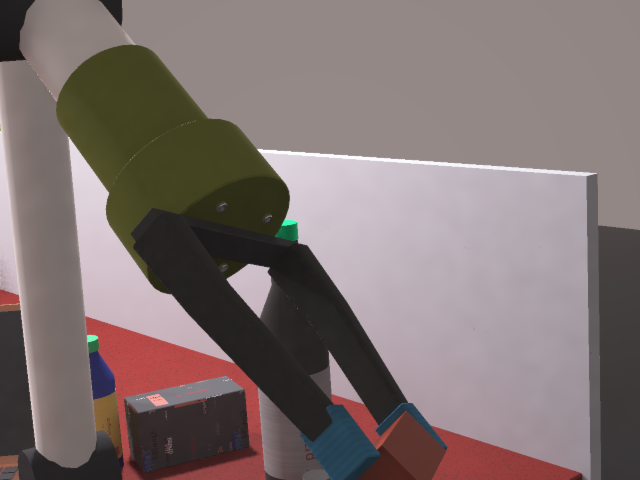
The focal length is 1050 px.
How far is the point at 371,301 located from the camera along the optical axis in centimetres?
134.2

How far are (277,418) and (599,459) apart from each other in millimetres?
359

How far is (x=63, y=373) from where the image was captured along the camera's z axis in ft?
2.55

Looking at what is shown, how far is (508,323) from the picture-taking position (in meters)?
1.18

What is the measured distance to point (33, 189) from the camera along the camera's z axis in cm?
73.9

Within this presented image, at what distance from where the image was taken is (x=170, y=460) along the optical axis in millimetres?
1230

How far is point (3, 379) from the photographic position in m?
1.27

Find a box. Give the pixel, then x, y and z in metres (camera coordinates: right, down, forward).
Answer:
[186,423], at (-0.156, 0.215, 1.231)

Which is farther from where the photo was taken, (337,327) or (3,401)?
(3,401)

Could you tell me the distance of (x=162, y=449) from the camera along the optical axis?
122.3 centimetres

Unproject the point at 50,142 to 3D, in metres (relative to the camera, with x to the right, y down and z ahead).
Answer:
(-0.188, -0.068, 0.736)

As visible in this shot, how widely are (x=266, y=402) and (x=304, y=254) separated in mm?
622

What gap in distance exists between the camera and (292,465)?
3.526 feet

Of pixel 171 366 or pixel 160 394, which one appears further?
pixel 171 366

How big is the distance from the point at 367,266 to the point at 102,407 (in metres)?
0.37

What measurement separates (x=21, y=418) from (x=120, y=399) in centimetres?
23.0

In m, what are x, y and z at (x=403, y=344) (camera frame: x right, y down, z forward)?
(0.104, 0.130, 1.313)

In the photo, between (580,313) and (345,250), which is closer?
(580,313)
